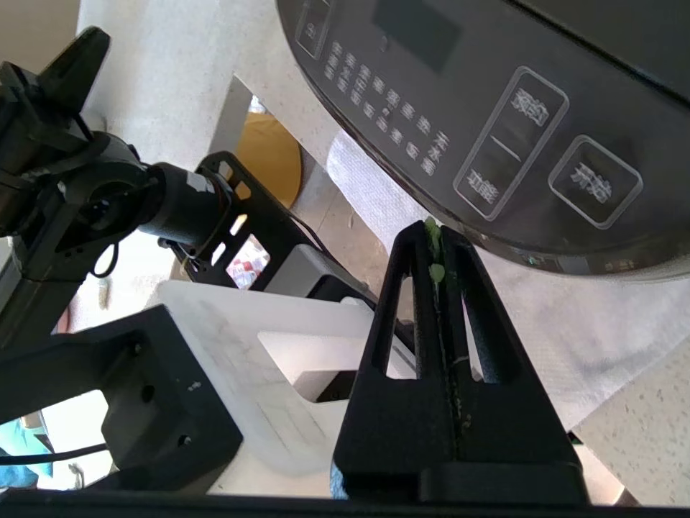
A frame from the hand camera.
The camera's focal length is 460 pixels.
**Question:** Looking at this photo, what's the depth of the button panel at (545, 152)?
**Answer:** 13.3 cm

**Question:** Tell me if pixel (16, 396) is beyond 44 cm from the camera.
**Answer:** no

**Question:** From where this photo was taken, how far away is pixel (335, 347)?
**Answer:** 36.3 cm

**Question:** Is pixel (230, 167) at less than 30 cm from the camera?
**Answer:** no

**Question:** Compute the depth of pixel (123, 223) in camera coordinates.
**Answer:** 49.6 cm

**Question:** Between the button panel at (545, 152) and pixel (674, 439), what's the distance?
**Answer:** 26.1 cm

